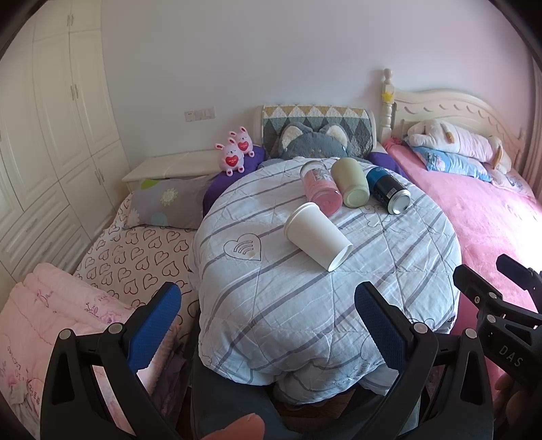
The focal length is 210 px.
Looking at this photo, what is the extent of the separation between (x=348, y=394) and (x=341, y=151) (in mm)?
1069

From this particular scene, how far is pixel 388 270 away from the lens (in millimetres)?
288

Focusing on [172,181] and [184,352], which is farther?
[172,181]

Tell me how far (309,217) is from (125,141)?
81.87 inches

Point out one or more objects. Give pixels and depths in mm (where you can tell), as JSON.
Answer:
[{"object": "heart-print sheet", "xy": [135, 258], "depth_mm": 929}, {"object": "pink jar", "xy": [320, 190], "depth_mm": 378}, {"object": "pale green cup", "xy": [351, 183], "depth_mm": 402}, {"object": "dark blue can", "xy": [388, 190], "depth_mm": 384}, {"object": "pink blanket", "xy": [50, 322]}, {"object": "white paper cup", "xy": [317, 236], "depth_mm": 295}]

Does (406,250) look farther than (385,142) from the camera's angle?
No

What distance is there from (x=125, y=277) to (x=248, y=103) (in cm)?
130.7

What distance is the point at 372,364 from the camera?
225 mm

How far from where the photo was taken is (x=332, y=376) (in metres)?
0.23

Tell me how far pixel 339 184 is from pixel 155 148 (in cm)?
175.2

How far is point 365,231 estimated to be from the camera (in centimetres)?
36.5

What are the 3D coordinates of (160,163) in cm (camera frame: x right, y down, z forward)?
(-88.4, -45.8, 148.3)

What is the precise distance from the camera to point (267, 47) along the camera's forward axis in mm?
1006

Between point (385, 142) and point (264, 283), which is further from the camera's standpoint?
point (385, 142)

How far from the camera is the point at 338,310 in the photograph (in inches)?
9.78

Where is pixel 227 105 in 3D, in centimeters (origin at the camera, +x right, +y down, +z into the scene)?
(-30.3, -81.7, 130.9)

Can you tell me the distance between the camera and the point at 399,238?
0.34m

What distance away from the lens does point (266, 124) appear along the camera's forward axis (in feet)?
3.85
